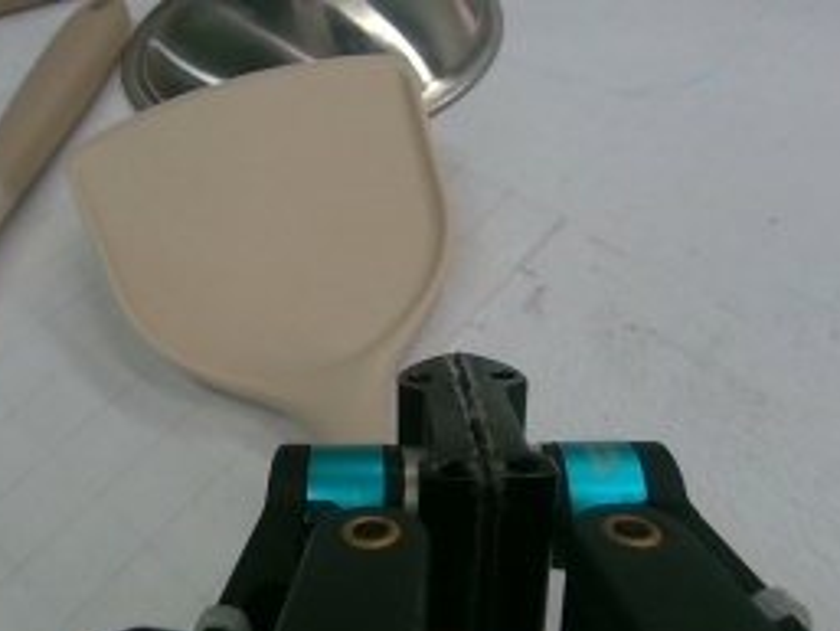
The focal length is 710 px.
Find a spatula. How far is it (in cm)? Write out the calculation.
Position in the image: (259, 194)
Opposite edges: (120, 305), (448, 226)
Size in the image = √((448 − 120)² + (305 − 226)²) = 337 px
True size ≈ 8.8 cm
Depth = focal length × true size ÷ size in the image = 710 × 8.8 ÷ 337 = 18.5 cm
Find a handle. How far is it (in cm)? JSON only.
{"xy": [67, 76], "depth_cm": 24.8}
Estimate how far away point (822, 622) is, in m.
0.139
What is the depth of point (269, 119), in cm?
19.9
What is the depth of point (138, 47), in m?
0.275
